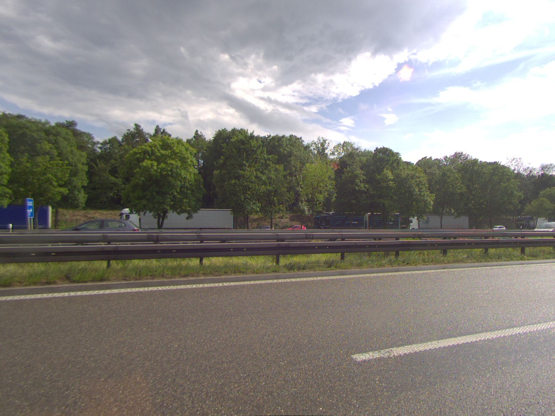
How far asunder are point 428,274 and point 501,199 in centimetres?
5776

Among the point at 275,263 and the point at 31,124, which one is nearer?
the point at 275,263

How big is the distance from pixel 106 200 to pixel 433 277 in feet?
248

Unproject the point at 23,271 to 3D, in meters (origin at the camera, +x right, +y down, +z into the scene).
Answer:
(-5.19, 1.24, 7.23)

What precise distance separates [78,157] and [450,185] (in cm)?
5726

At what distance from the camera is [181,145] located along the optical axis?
116 ft

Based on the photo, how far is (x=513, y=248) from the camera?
13262 mm

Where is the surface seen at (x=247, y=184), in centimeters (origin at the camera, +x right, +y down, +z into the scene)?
(-322, -248, 3757)

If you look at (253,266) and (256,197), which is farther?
(256,197)

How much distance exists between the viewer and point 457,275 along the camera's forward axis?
780cm

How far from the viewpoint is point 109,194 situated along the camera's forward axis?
73.1 m

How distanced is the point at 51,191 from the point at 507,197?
2453 inches

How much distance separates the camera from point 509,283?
7095 millimetres

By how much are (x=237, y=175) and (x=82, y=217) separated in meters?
35.8

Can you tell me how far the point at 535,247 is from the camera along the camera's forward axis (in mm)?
12403

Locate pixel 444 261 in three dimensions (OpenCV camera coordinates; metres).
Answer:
(5.06, 1.56, 10.11)

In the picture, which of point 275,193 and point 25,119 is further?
point 25,119

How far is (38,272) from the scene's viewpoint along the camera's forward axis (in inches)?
274

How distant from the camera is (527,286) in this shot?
21.6 ft

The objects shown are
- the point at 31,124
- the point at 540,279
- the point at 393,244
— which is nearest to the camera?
the point at 540,279

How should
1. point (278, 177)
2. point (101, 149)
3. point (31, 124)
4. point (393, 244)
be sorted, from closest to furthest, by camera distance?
point (393, 244) < point (278, 177) < point (31, 124) < point (101, 149)

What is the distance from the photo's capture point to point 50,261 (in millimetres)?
7669

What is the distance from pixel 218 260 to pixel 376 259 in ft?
14.6
